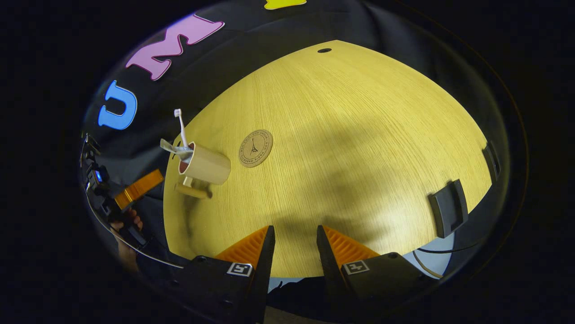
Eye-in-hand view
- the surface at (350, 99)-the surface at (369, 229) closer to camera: the surface at (369, 229)
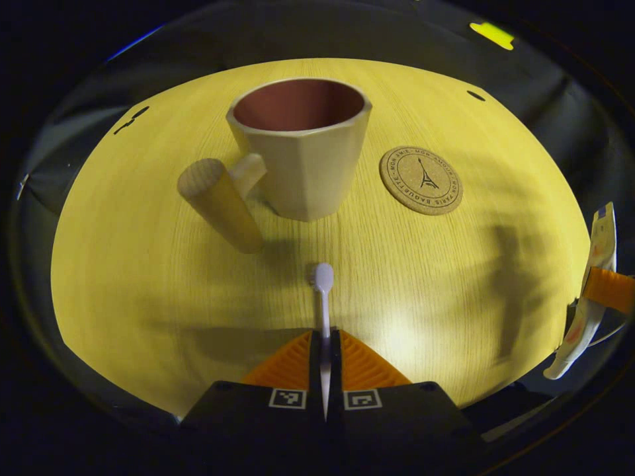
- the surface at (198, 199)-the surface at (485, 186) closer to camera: the surface at (198, 199)
